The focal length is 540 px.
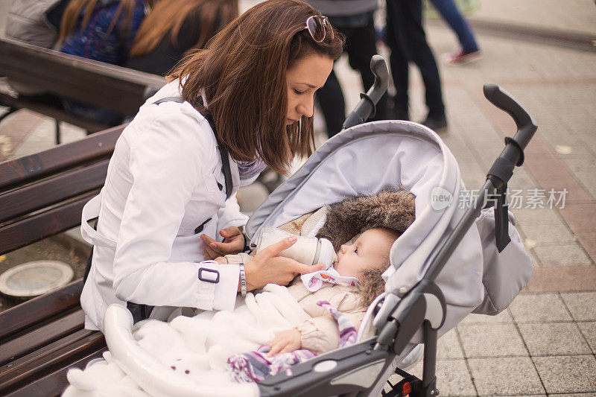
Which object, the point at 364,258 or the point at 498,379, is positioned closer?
the point at 364,258

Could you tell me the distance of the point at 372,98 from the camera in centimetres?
219

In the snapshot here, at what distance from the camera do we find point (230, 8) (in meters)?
3.06

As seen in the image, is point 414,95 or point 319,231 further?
point 414,95

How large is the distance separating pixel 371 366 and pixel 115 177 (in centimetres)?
103

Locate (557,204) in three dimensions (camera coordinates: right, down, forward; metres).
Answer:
(1.86, 0.04, 3.90)

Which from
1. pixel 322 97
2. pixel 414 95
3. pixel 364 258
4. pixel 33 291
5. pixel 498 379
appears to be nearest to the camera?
pixel 364 258

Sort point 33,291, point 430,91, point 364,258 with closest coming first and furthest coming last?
point 364,258
point 33,291
point 430,91

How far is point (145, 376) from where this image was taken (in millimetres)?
1404

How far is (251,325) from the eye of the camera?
5.62 feet

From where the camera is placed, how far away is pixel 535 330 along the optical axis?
9.27ft

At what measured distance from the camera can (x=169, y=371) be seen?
4.63 ft

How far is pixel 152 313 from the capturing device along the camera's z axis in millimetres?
1812

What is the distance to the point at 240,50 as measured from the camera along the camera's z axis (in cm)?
173

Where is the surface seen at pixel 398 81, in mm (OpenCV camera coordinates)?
(909, -1053, 4906)

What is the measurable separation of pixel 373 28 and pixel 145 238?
3047 mm

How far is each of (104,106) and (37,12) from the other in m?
0.70

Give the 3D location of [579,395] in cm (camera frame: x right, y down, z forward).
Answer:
(124, 87, 240)

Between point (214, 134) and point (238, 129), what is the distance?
0.08 meters

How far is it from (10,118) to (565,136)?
17.2 ft

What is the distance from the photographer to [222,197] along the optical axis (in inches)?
77.0

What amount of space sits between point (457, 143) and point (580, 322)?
2308mm
